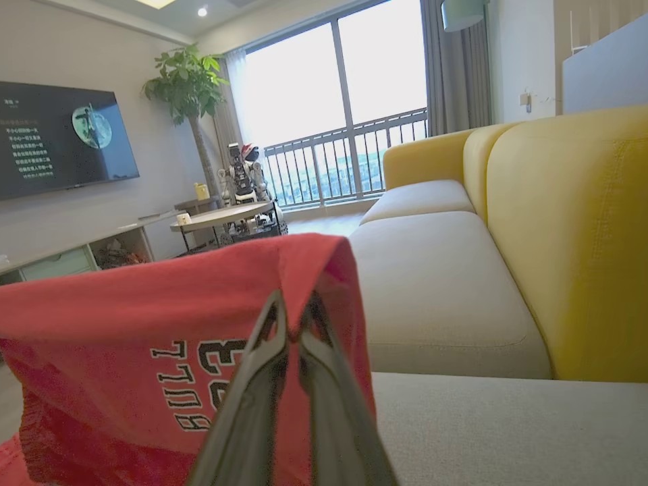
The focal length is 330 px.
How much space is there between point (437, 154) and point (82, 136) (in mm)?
2456

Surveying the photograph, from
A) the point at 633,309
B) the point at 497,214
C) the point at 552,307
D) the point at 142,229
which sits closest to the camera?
the point at 633,309

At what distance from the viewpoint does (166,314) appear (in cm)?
13.2

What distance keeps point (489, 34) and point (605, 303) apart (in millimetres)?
2827

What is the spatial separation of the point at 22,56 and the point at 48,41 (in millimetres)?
249

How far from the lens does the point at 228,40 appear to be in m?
3.362

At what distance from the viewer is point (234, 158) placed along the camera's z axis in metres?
2.694

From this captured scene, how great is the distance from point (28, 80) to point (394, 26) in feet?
9.510

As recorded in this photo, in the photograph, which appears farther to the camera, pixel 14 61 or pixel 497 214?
pixel 14 61

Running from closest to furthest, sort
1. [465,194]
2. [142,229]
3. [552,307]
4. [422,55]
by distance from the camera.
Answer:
[552,307]
[465,194]
[142,229]
[422,55]

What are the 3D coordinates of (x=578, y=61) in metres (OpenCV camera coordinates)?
(0.866, -0.621, 1.191)

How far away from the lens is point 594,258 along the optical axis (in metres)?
0.469

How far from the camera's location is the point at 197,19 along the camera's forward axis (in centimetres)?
308.3

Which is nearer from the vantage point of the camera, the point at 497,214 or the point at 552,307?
the point at 552,307

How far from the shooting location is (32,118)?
185.8 centimetres

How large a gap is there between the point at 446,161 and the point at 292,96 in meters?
1.910

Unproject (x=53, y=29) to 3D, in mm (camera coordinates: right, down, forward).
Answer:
(-1877, -1498, 2072)

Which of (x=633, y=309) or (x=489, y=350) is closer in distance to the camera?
(x=633, y=309)

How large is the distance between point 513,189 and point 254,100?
3.302m

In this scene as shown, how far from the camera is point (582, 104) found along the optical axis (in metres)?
1.191

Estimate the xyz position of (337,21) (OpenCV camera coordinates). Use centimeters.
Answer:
(12.7, -209.1, 314.9)

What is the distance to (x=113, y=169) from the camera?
235.1 centimetres

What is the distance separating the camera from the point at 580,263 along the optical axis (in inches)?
19.18
